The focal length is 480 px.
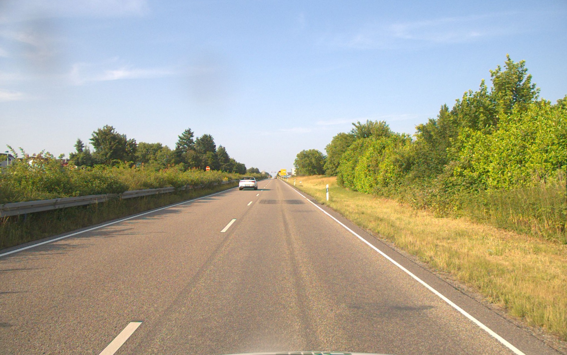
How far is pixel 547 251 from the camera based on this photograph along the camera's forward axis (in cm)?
1067

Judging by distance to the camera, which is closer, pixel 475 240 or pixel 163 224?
pixel 475 240

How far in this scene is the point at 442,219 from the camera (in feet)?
60.9

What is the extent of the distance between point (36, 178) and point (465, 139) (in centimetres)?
1736

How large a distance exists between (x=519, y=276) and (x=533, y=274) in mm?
384

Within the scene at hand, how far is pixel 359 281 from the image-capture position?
23.2 feet

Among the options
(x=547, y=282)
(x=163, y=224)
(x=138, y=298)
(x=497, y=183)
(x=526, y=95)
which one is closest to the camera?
(x=138, y=298)

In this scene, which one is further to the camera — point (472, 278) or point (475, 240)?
point (475, 240)

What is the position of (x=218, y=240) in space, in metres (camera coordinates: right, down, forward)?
(-1.66, 1.48, 11.34)

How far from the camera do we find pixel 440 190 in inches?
869

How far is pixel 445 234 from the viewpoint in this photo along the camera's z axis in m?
12.5

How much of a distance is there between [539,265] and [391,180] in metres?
23.5

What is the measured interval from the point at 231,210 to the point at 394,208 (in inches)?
348

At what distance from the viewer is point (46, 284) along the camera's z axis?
6640 mm

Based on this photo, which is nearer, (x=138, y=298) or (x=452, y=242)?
(x=138, y=298)

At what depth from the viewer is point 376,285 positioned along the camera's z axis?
22.6 feet

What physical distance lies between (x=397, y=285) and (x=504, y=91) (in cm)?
1750

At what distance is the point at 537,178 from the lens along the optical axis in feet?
48.3

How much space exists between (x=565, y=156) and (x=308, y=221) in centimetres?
884

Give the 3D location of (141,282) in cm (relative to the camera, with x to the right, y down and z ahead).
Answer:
(-213, 148, 690)

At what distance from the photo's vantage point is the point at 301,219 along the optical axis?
17501 mm

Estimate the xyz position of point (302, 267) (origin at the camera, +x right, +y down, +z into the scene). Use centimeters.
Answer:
(25, 152, 823)

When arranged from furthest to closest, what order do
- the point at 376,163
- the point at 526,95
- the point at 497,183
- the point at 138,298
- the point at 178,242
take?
the point at 376,163 > the point at 526,95 > the point at 497,183 > the point at 178,242 > the point at 138,298
